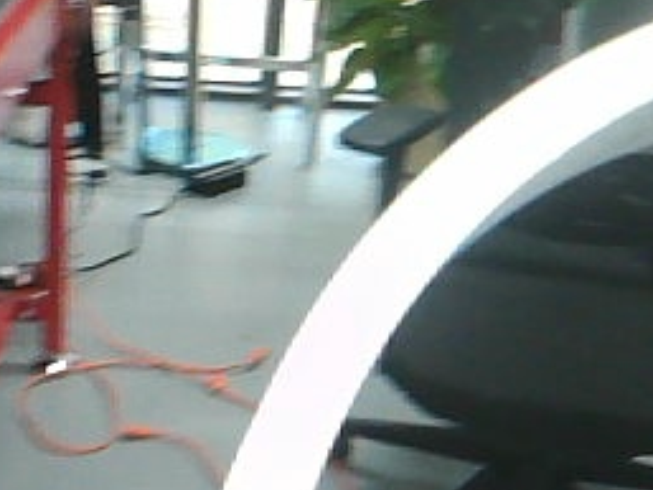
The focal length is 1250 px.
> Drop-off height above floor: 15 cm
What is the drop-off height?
The drop-off height is 15 cm above the floor.
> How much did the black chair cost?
The photo can't show what the chair cost, so I can't tell.
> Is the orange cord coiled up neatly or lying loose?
The orange cord is lying loose on the floor.
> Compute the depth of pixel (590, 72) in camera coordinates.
Roughly 11 centimetres.
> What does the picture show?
A blurry indoor view of a grey floor with a loose orange cord, a red frame on the left, a black office chair on the right, a green plant behind, and a white curved band across the foreground.
